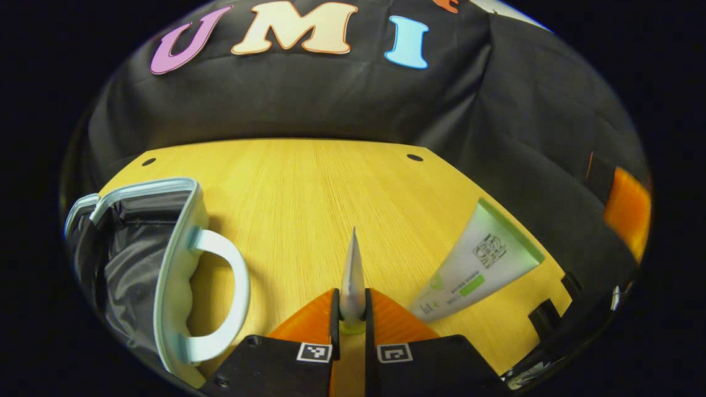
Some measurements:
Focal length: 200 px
| pixel <402, 110> depth (from camera) (millimetres) | 600 |
| pixel <285, 64> camera distance (millimetres) | 410 |
| depth margin pixel <492, 157> over pixel <378, 62> (millimetres) | 160 |
| pixel <475, 306> to pixel <492, 157> dist (millimetres) | 695 |
